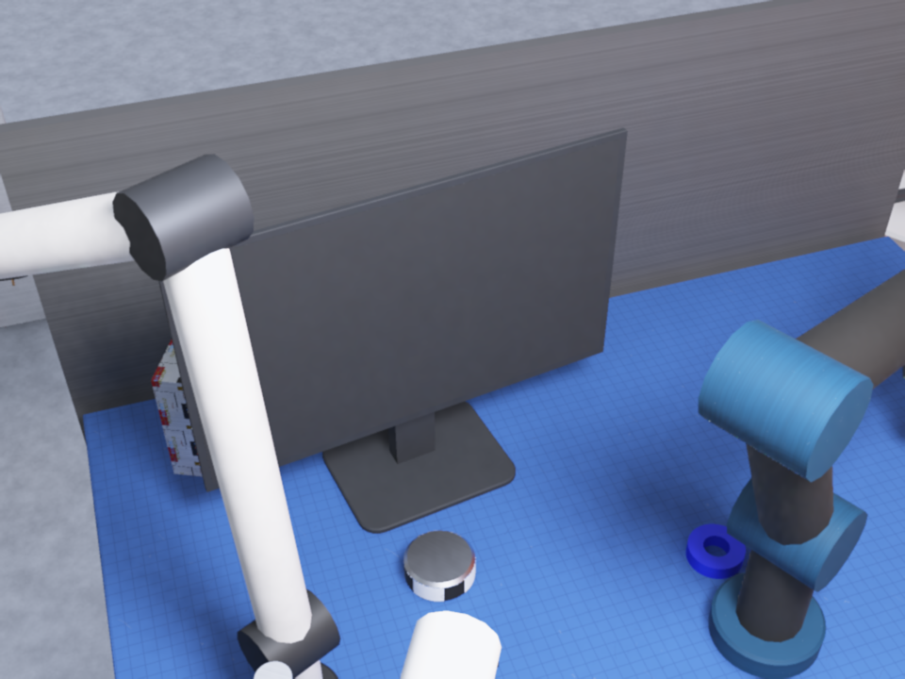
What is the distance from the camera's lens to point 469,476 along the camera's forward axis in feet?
4.801

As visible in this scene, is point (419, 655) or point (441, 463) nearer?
point (419, 655)

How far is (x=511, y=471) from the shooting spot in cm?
146.9

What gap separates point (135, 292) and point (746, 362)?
0.878 m

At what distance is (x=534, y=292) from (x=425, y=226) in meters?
0.205

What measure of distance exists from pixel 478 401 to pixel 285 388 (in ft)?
1.213

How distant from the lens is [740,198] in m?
1.739

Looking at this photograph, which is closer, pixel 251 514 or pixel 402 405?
pixel 251 514

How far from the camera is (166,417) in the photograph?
141.2cm

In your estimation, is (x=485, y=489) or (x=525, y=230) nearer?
(x=525, y=230)

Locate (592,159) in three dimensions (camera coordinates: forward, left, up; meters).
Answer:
(1.299, -0.161, 0.206)

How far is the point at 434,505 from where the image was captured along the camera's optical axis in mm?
1428

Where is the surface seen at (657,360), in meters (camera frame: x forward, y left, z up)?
(1.644, -0.298, -0.031)

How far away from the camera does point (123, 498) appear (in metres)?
1.452

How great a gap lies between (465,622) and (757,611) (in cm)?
62.0

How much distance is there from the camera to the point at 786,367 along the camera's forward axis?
90.3cm

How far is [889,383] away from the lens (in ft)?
5.268
